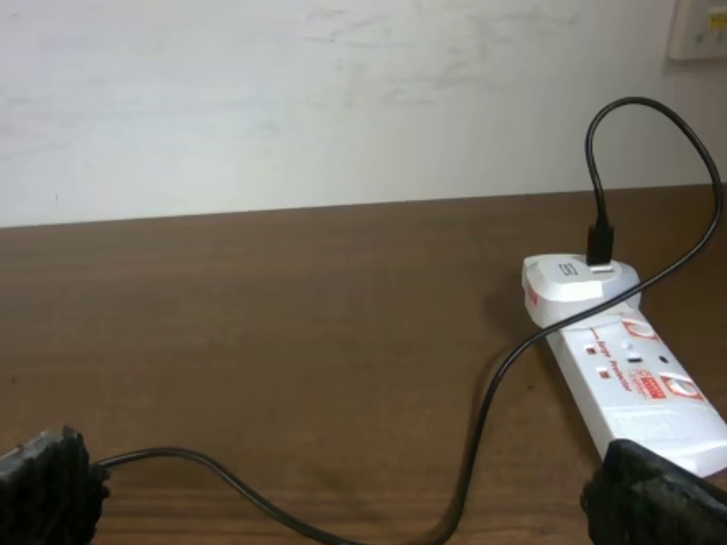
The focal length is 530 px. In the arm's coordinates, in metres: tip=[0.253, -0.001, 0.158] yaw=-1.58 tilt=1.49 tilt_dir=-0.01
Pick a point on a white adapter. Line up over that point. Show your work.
White adapter: pixel (642, 404)
Spot straight below the gripper: below the image
Offset right in the image ≈ 0.150 m
Offset up in the image ≈ 0.150 m
Image right, in the arm's axes = (cos(yaw), sin(yaw)) = (cos(-1.58), sin(-1.58)) = (-0.009, -1.000)
Image up, in the arm's axes = (-sin(yaw), cos(yaw)) = (1.000, -0.009)
Move = offset right × image right + offset up × image up = 0.150 × (-0.009, -1.000) + 0.150 × (1.000, -0.009) = (0.149, -0.151) m
Target = tip + move = (0.253, -0.001) + (0.149, -0.151) = (0.402, -0.152) m
Length of the move = √(0.149² + (-0.151)²) = 0.212 m
Lined up before moving (within 0.02 m)? 0.212 ≥ 0.02, so no
